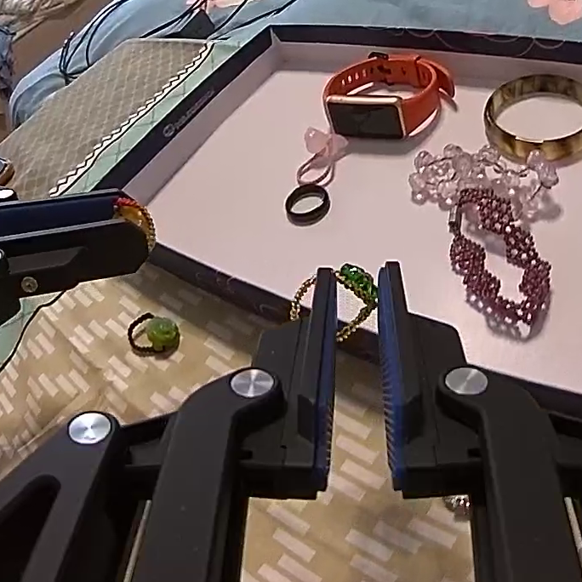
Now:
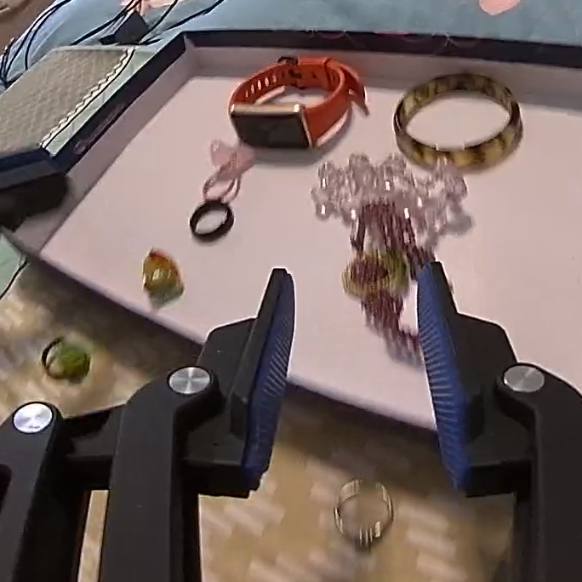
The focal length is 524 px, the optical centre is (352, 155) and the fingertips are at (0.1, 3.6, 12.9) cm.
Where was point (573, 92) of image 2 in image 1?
out of view
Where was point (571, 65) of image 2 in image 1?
out of view
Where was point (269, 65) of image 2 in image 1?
[359, 60]
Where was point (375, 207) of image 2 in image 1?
[474, 192]
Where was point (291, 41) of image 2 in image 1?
[378, 39]
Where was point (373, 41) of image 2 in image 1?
[462, 41]
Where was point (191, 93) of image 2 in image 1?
[277, 85]
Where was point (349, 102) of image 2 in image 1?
[439, 98]
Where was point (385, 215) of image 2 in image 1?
[483, 200]
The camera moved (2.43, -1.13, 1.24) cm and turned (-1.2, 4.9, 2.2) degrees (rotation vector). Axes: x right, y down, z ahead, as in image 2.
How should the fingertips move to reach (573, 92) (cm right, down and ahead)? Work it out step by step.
In image 1: out of view, so can't triangulate
Estimated depth: about 24.1 cm
Right of the camera: about 10.9 cm
Down from the camera: about -3.1 cm
Offset = (right, down, depth) - fingertips = (10.9, -3.1, 24.1) - (0.1, 3.6, 12.9) = (10.8, -6.7, 11.2) cm
Would closing now pinch that exact spot? no
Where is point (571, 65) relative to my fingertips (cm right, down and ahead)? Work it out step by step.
In image 1: out of view, so can't triangulate
Estimated depth: about 23.7 cm
Right of the camera: about 10.7 cm
Down from the camera: about -4.4 cm
Offset = (right, down, depth) - fingertips = (10.7, -4.4, 23.7) - (0.1, 3.6, 12.9) = (10.6, -8.0, 10.8) cm
Would closing now pinch that exact spot? no
